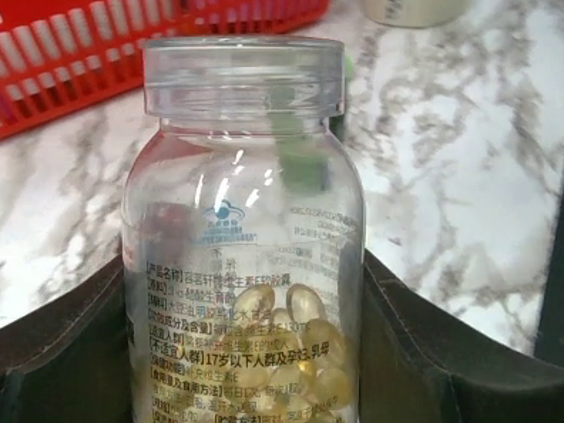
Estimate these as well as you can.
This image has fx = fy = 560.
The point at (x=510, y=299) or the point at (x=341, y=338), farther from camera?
point at (x=510, y=299)
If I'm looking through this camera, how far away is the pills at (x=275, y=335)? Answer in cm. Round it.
10
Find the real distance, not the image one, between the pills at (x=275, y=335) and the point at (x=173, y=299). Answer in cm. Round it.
2
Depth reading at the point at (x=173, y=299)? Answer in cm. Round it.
10
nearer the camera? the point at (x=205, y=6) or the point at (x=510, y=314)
point at (x=510, y=314)
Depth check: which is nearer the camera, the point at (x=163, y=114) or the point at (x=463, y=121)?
point at (x=163, y=114)
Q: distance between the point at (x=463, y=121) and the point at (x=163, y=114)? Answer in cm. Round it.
45
